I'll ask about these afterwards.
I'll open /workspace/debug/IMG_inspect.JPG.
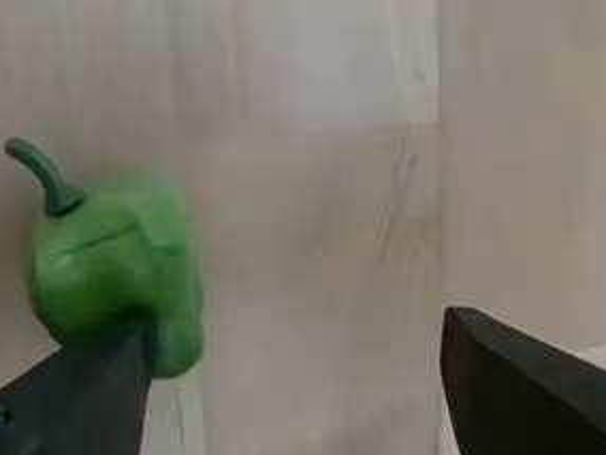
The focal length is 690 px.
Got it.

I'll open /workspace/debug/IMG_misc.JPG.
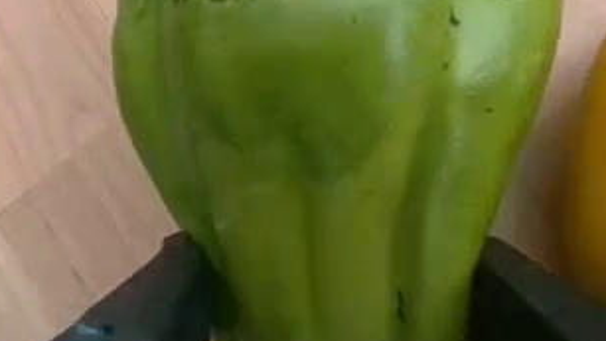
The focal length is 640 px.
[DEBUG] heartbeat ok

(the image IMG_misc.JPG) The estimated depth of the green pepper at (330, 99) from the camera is 8 cm.
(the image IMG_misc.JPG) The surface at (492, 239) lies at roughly 10 cm from the camera.
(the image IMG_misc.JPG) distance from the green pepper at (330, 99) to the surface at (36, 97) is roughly 9 cm
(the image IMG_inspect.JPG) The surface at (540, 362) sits 9 cm from the camera.
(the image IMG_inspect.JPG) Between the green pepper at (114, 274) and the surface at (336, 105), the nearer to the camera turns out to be the green pepper at (114, 274).
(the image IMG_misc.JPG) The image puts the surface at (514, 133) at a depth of 9 cm.
